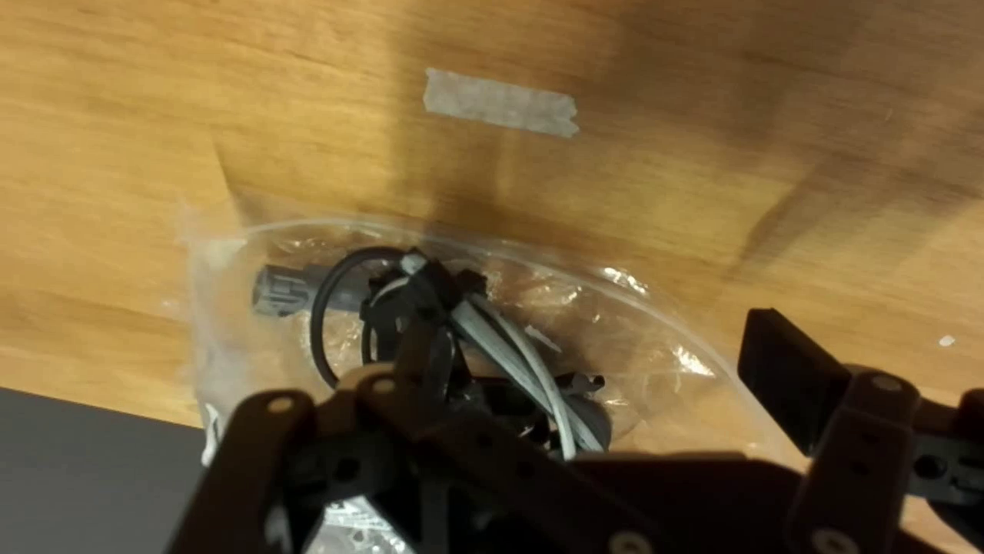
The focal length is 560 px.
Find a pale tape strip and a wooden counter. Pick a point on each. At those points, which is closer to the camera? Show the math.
Pale tape strip: at (500, 101), depth ≈ 14.5 cm
Wooden counter: at (116, 155), depth ≈ 18.3 cm
Comparison: 14.5 < 18.3
Closer: pale tape strip
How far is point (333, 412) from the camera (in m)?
0.11
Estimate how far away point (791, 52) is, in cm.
12.4
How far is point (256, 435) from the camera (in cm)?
9.6
